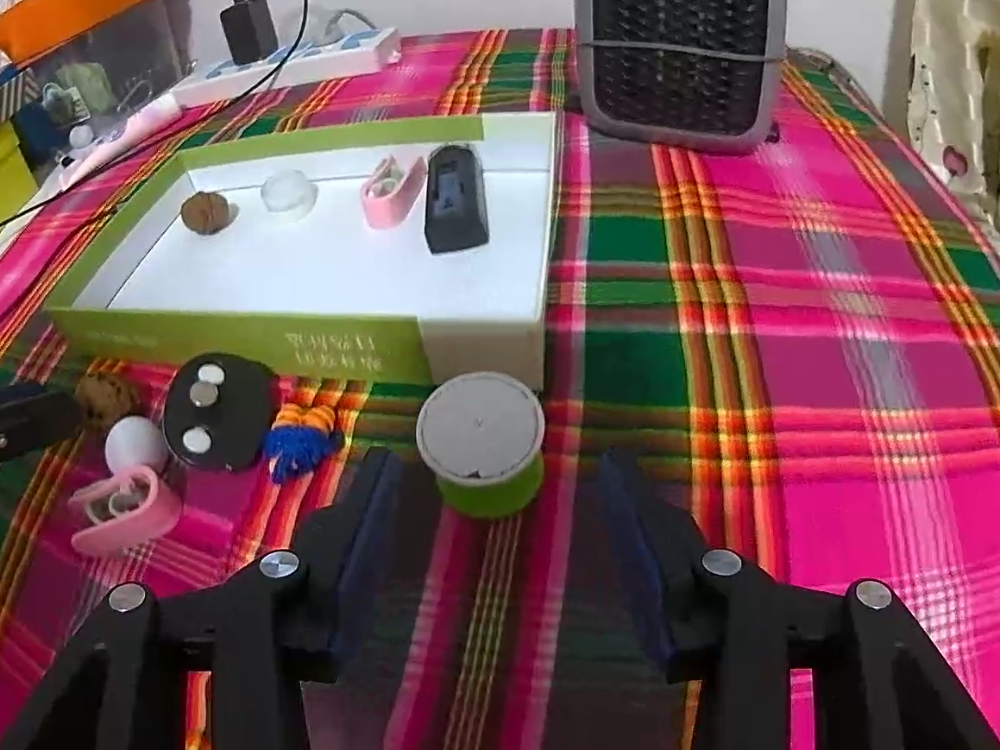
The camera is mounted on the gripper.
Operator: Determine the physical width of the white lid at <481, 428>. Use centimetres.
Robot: My estimate is 3.4 centimetres.
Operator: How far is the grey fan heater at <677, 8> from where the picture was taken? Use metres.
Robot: It's roughly 0.225 metres from the lens.
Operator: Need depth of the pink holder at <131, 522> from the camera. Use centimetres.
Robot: The camera is 13.9 centimetres from the pink holder at <131, 522>.
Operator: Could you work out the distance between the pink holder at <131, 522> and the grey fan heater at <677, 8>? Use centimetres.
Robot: Looks like 32.6 centimetres.
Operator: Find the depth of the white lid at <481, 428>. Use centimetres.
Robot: Approximately 13.8 centimetres.
